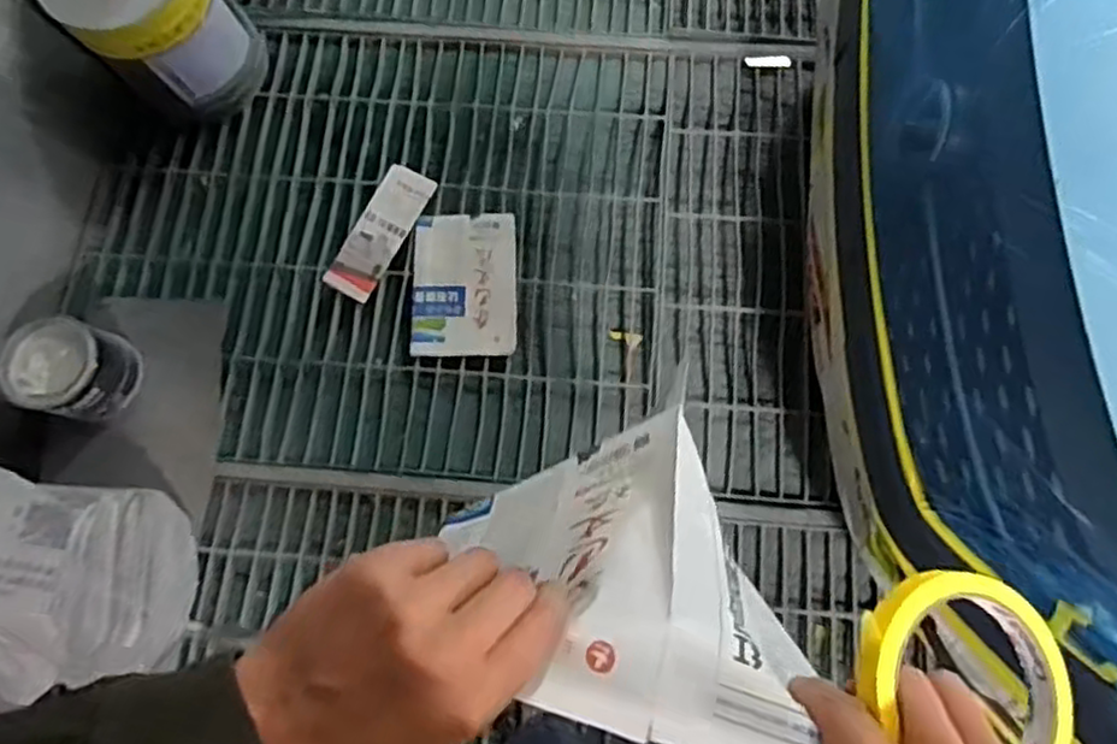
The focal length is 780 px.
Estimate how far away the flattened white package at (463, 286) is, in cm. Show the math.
Edge pixels: (462, 215), (462, 358)
Actual size ≈ 28.5 cm
Size in the image = 358 - 215 = 143 px
Depth = focal length * actual size / size in the image = 780 * 28.5 / 143 = 155.5 cm
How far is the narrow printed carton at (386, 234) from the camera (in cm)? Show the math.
Edge pixels: (416, 172), (341, 294)
Actual size ≈ 29.3 cm
Size in the image = sqrt((416 - 341)^2 + (294 - 172)^2) = 143 px
Depth = focal length * actual size / size in the image = 780 * 29.3 / 143 = 159.8 cm
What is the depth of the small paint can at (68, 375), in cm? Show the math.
Edge pixels: (0, 369), (143, 369)
Actual size ≈ 26.5 cm
Size in the image = 143 - 0 = 143 px
Depth = focal length * actual size / size in the image = 780 * 26.5 / 143 = 144.5 cm
